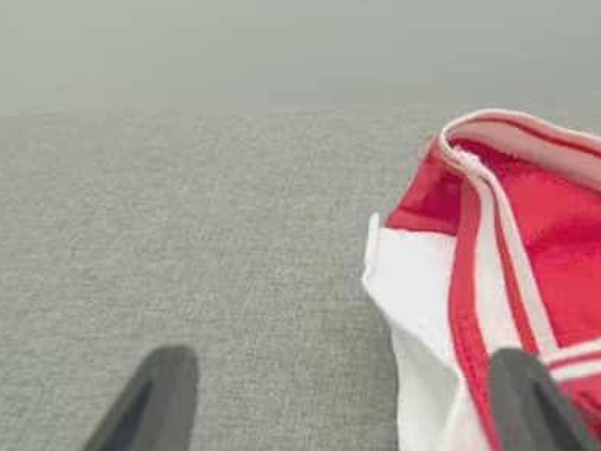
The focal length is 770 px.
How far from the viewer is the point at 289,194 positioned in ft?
1.088

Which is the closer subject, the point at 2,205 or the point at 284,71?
the point at 2,205

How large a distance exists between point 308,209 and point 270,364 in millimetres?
96

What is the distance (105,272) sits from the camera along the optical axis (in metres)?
0.294

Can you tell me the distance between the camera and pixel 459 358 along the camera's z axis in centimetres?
17.0

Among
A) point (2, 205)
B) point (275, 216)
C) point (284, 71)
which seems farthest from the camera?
point (284, 71)

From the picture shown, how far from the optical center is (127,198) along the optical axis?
13.74 inches

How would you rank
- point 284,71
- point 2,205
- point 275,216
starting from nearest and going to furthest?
point 275,216 < point 2,205 < point 284,71

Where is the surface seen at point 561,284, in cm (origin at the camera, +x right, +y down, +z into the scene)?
(7.0, 1.6, 19.9)

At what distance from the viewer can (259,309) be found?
0.853ft

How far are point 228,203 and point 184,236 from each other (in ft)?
0.096

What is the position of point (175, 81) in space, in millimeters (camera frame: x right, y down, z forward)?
(-122, -140, 791)

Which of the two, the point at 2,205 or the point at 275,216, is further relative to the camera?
the point at 2,205

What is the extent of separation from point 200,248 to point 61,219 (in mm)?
77

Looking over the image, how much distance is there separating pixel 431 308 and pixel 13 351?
0.484 ft

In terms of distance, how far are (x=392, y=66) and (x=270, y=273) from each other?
488 millimetres

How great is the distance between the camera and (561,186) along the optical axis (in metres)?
0.219

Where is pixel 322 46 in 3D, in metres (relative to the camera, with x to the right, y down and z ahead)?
(0.022, -0.165, 0.734)

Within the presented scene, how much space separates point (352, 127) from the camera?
39.6cm

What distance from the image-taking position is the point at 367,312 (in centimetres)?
25.1

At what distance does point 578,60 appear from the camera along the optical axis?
26.98 inches

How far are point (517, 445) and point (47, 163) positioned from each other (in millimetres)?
357
